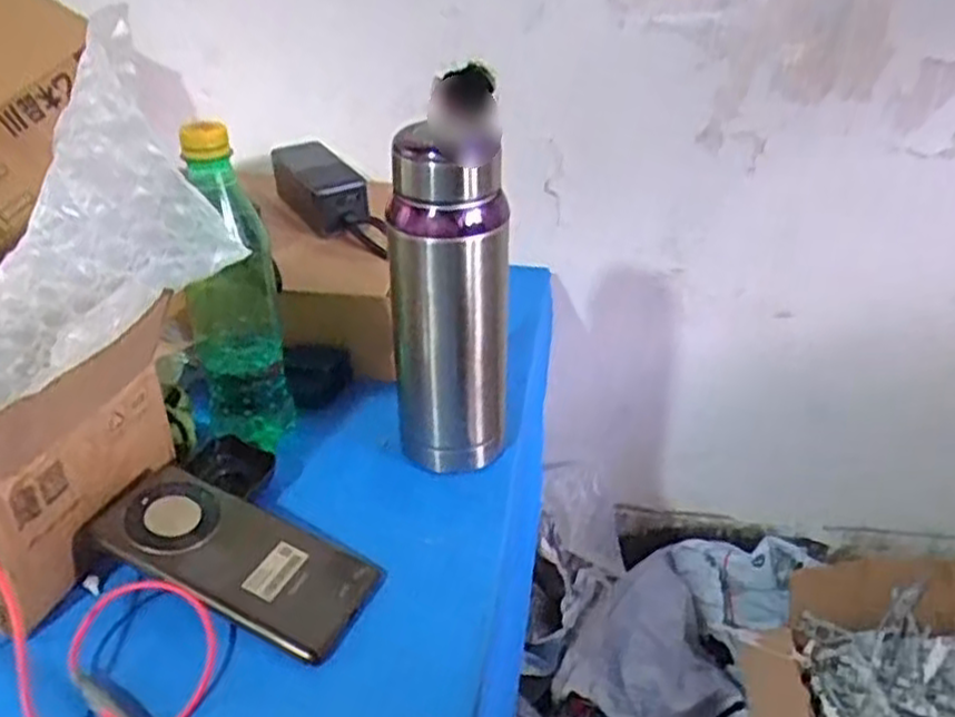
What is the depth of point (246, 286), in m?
0.532
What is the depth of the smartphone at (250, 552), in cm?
50.0
